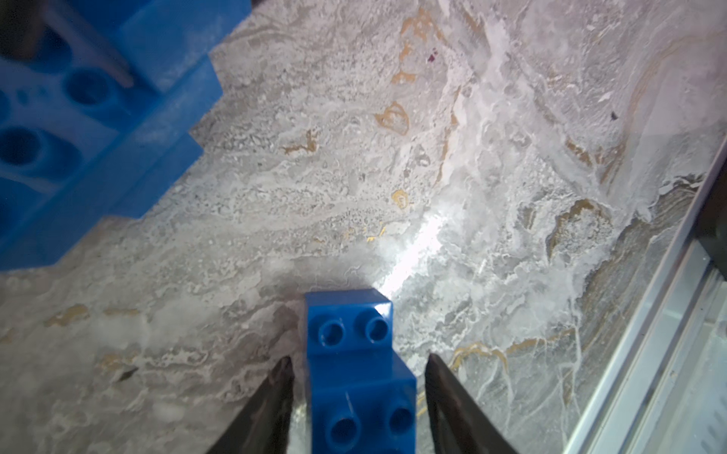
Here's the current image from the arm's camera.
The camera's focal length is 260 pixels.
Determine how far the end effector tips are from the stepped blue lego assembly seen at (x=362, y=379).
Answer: The gap is 0.8 inches.
